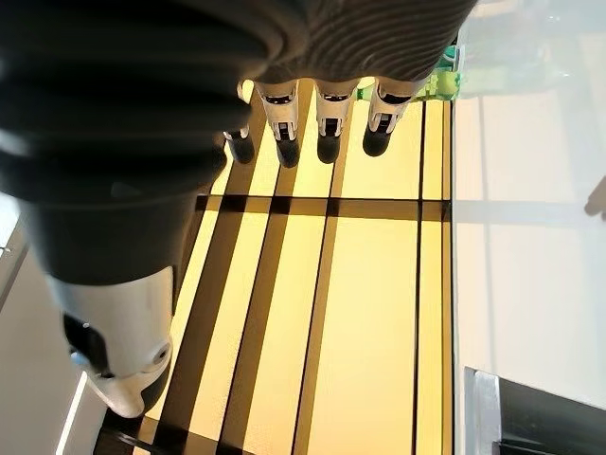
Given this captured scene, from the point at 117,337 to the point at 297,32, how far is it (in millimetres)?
76

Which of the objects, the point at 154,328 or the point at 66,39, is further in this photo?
the point at 154,328

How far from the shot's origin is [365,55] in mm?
76

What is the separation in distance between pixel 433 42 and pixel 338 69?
0.023m

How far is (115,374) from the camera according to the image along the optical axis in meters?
0.070

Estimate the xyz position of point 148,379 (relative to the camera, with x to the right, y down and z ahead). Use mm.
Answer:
(-37, 36, 79)

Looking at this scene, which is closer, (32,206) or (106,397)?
(32,206)

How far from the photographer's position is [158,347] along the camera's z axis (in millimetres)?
76

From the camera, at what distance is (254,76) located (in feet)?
0.212

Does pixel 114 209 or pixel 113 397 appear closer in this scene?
pixel 114 209

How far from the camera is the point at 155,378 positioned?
8.1 cm

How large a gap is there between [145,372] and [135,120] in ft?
0.200

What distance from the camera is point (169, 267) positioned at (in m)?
0.068

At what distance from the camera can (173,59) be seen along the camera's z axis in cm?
4.8

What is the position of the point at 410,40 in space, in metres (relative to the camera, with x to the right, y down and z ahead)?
(0.029, -0.049, 0.071)

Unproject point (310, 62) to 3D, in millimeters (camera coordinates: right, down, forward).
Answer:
(6, -47, 77)

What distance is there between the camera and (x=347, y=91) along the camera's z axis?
0.376 ft

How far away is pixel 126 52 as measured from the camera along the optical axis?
4.4 cm

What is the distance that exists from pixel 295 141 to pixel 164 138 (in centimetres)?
13.0
